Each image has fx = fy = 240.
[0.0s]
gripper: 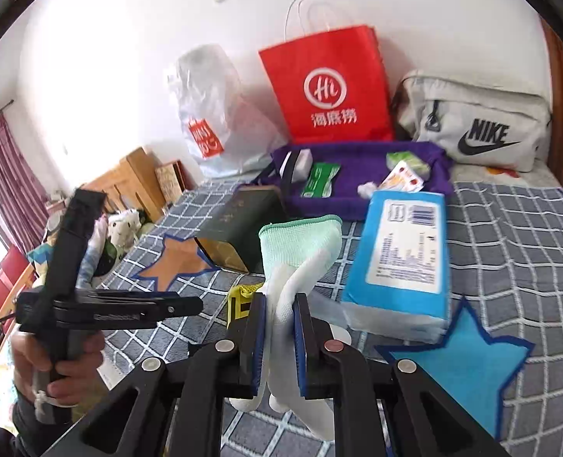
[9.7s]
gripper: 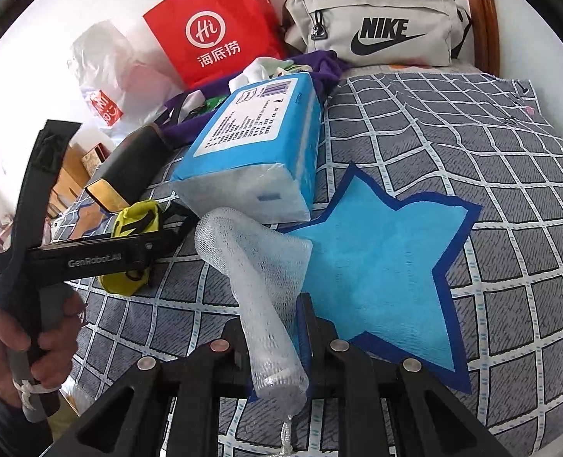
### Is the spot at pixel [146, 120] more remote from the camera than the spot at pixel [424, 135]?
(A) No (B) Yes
(B)

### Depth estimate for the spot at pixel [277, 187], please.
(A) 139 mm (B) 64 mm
(A)

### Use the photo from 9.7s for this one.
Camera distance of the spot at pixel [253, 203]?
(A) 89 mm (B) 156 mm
(B)

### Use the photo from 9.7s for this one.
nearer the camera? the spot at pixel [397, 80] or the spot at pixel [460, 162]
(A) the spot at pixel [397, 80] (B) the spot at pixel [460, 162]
(B)

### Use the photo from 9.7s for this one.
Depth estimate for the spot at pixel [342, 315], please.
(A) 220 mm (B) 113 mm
(B)

